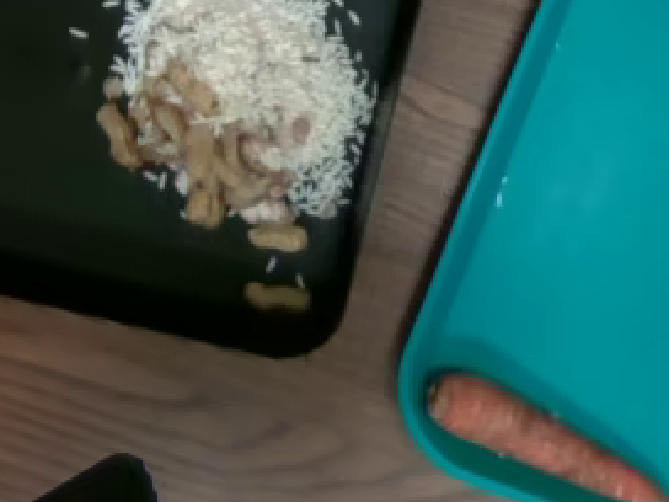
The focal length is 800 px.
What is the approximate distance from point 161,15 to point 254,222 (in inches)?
3.76

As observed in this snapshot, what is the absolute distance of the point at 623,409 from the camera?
1.161ft

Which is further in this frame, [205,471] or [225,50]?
[205,471]

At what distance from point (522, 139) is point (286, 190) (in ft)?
0.347

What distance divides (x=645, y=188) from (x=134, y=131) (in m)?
0.226

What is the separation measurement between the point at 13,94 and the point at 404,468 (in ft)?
0.770

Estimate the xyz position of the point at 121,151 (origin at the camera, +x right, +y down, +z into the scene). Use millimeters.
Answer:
(-89, -43, 358)

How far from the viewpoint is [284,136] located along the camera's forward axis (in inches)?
13.65

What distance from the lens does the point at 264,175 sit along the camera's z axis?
0.349 m

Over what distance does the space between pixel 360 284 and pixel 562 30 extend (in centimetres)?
14.4

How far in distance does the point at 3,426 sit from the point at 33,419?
0.042ft

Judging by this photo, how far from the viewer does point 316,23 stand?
1.136 ft

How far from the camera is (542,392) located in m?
0.356

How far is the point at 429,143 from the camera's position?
1.150ft

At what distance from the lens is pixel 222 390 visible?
36.7 centimetres

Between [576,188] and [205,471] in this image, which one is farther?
[205,471]

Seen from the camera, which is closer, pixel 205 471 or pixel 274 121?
pixel 274 121

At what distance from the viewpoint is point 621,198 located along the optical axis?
1.130 feet

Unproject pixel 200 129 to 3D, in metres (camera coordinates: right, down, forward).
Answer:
(-0.054, -0.051, 0.343)

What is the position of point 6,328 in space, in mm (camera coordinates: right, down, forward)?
(-139, 33, 371)

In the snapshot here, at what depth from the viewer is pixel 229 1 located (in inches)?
13.60
